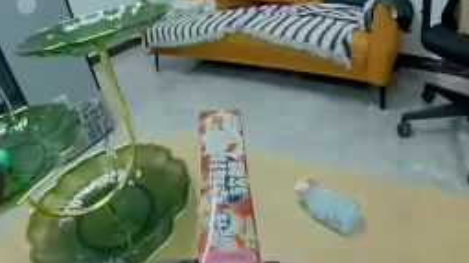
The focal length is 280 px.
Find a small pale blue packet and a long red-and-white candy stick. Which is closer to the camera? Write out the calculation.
Small pale blue packet: at (331, 206), depth ≈ 32.0 cm
Long red-and-white candy stick: at (228, 192), depth ≈ 12.7 cm
Depths: 12.7 < 32.0
Closer to the camera: long red-and-white candy stick
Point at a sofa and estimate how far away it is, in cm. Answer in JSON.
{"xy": [282, 54], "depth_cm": 140.6}
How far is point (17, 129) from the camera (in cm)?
30.3
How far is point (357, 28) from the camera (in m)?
1.19
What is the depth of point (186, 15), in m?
1.92
